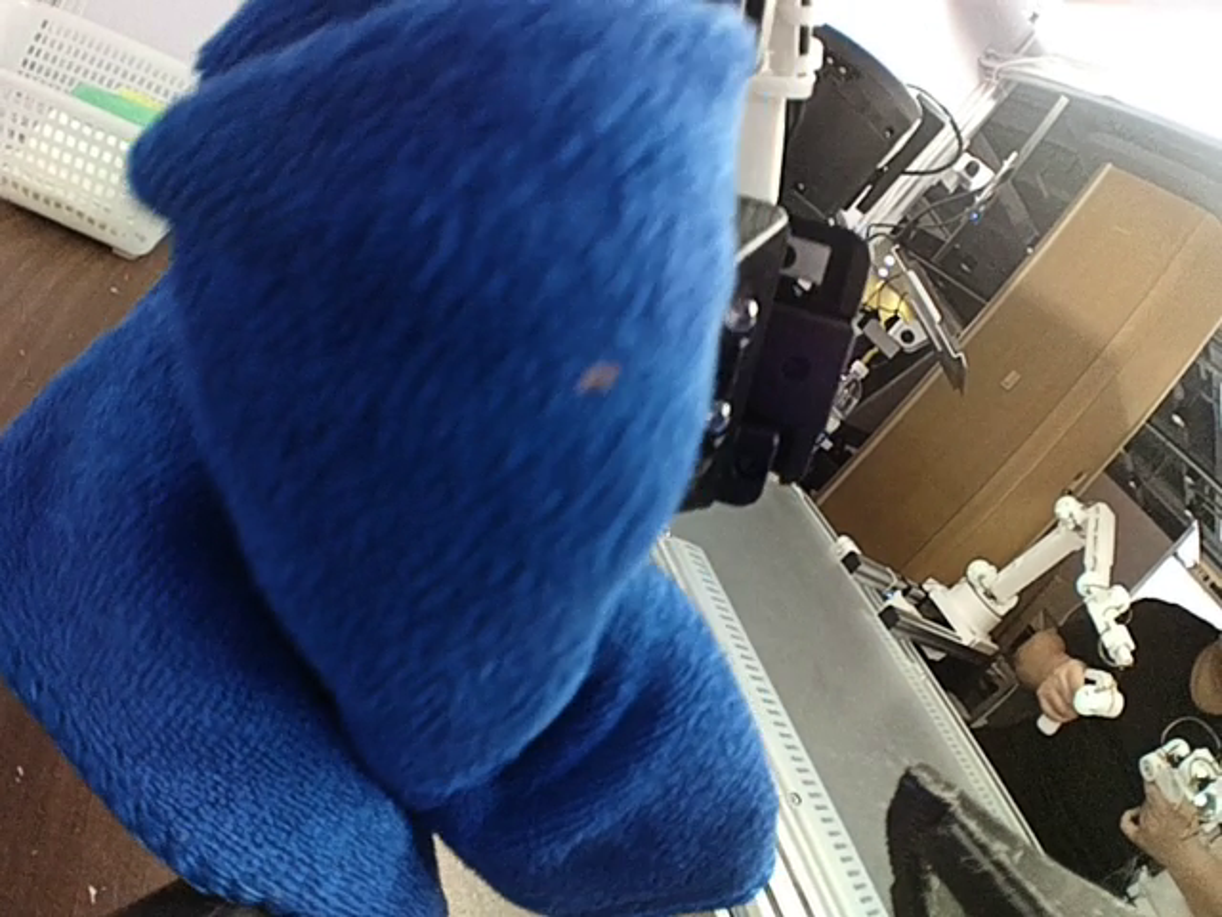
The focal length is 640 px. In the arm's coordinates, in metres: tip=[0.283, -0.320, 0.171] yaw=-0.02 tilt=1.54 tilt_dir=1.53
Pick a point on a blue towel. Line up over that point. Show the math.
Blue towel: at (340, 612)
Going straight down, the gripper lands at: (633, 811)
Error right in the picture ≈ -0.054 m
Error up in the picture ≈ -0.023 m, after correcting for the viewing angle (in raw pixels, the point is above the landing spot)
Picture right, in the arm's axes = (cos(yaw), sin(yaw)) = (cos(-0.02), sin(-0.02)) = (1.000, -0.020)
Picture up, in the arm's axes = (-sin(yaw), cos(yaw)) = (0.020, 1.000)
Move = error right × picture right + error up × picture up = -0.054 × (1.000, -0.020) + (-0.023) × (0.020, 1.000) = (-0.054, -0.022) m
Target = tip + move = (0.283, -0.320) + (-0.054, -0.022) = (0.229, -0.342) m
Length of the move = √((-0.054)² + (-0.022)²) = 0.058 m
Lined up before the move (within 0.02 m)? 0.058 ≥ 0.02, so no
